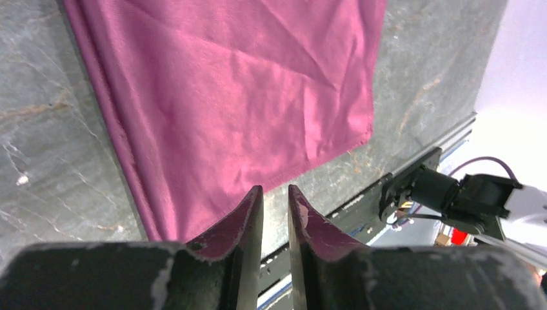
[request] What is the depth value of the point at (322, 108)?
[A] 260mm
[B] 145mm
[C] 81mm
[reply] [A]
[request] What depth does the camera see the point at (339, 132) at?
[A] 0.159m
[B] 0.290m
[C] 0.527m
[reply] [B]
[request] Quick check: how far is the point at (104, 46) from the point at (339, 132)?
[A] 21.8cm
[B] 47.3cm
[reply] [A]
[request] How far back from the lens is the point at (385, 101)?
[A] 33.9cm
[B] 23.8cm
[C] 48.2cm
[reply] [A]
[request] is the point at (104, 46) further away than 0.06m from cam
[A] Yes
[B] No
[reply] [A]
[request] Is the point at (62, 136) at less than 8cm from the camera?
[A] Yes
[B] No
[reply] [B]
